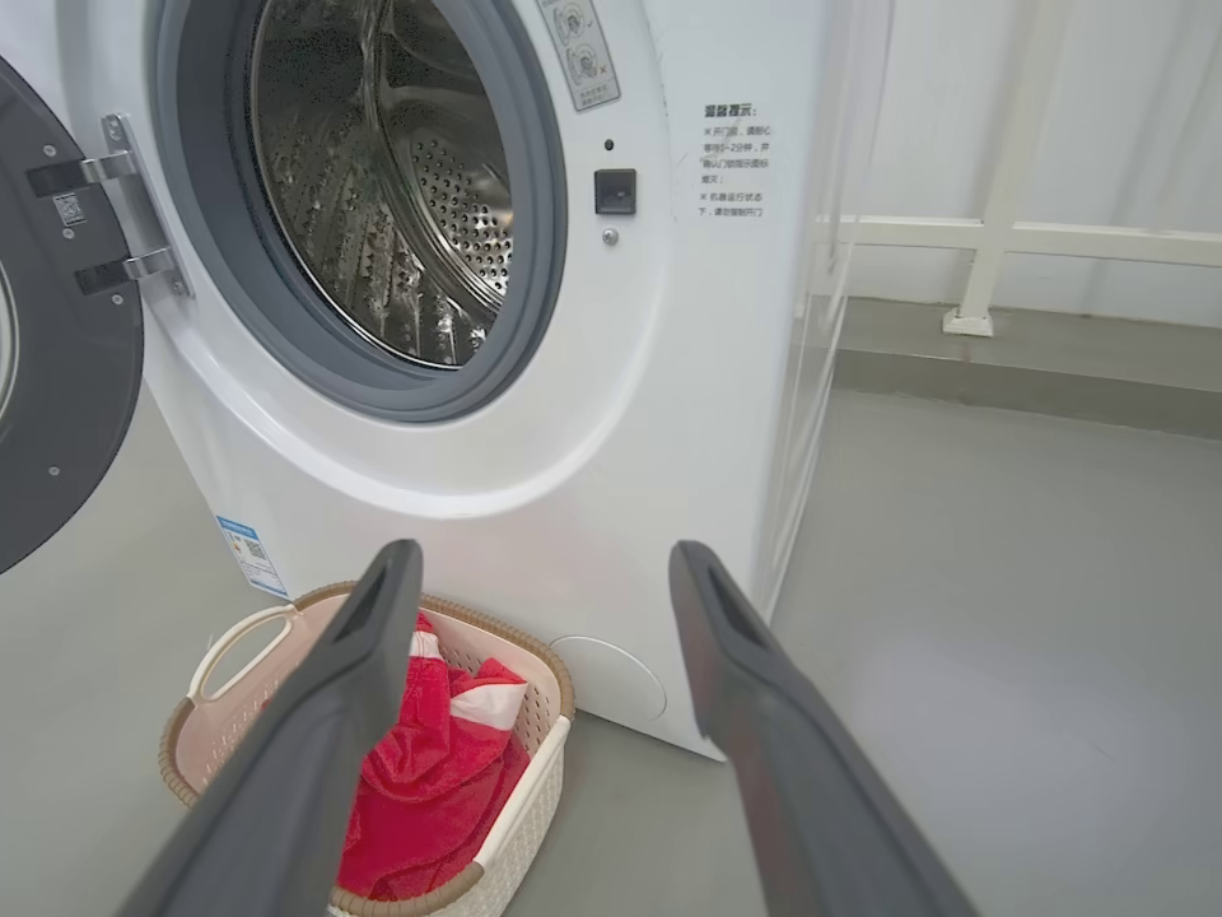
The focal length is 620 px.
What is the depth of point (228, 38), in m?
0.455
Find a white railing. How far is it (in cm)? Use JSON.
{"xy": [992, 237], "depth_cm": 101.6}
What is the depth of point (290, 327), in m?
0.547
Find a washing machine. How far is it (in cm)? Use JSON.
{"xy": [449, 224], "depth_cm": 83.8}
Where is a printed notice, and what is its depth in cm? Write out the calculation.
Pixel: (737, 138)
Endpoints: (699, 159), (770, 161)
Span in the image = sqrt((770 - 699)^2 + (161 - 159)^2) = 71 px
Real span ≈ 3.2 cm
Distance from the camera = focal length * real span / span in the image = 620 * 3.2 / 71 = 27.9 cm
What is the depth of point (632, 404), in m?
0.380
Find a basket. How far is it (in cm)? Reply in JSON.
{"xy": [211, 717], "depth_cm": 53.0}
